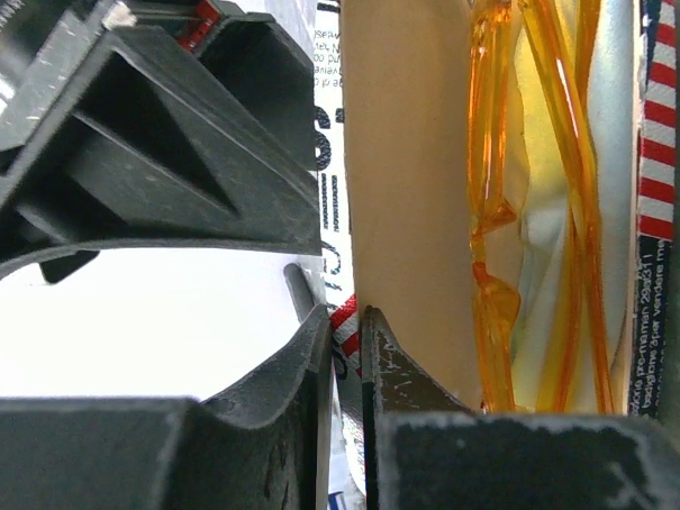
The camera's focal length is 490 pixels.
From where the picture was taken, the point at column 428, row 128 is about 14.4 cm away.
The photo places the point at column 355, row 15 at a depth of 11.7 cm.
Along the camera's viewing axis, the point at column 510, row 39 is 14.0 cm out.
The camera depth at the point at column 637, row 292 is 11.6 cm.
From the lens, the point at column 47, row 338 is about 64.7 cm away.
